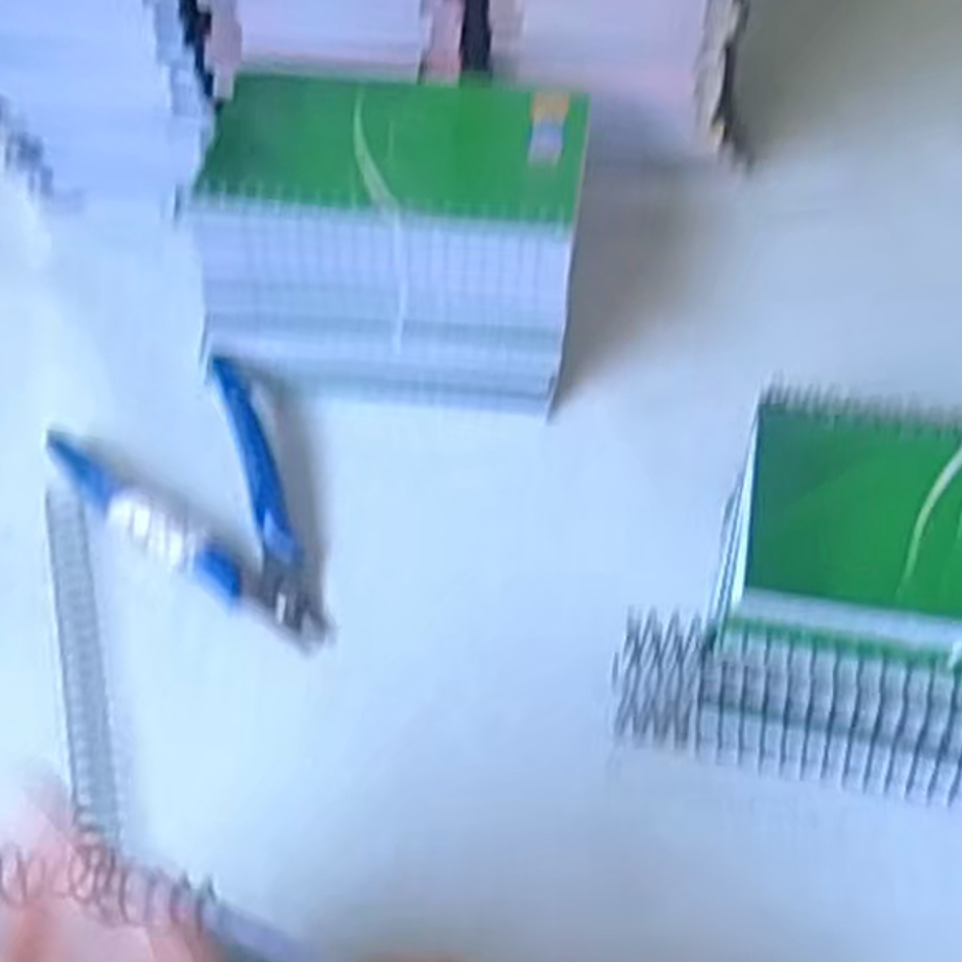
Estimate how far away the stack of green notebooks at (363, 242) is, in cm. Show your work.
Edge pixels: (184, 211), (578, 211)
True size parallel to the image plane ≈ 14.6 cm
Apparent size = 578 - 184 = 394 px
Focal length ≈ 1230 px
Depth = focal length * true size / apparent size = 1230 * 14.6 / 394 = 45.6 cm
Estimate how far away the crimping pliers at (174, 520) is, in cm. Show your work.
Edge pixels: (210, 366), (328, 635)
True size parallel to the image plane ≈ 10.0 cm
Apparent size = sqrt((328 - 210)^2 + (635 - 366)^2) = 294 px
Depth = focal length * true size / apparent size = 1230 * 10.0 / 294 = 41.8 cm
